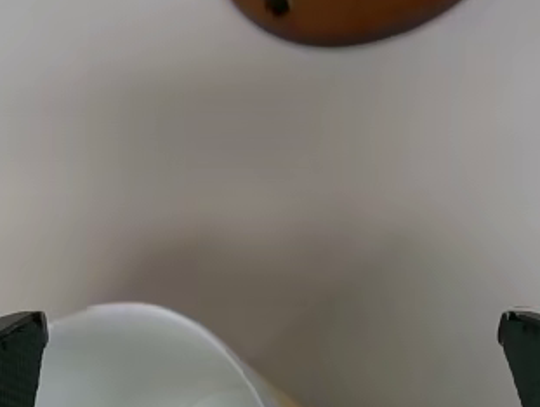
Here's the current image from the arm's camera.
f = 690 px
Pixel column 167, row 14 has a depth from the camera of 10.0 inches.
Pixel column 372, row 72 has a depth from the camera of 8.9 inches.
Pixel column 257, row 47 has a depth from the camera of 9.4 inches.
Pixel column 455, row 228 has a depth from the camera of 8.1 inches.
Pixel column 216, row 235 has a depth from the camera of 8.9 inches.
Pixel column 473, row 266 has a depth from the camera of 7.9 inches.
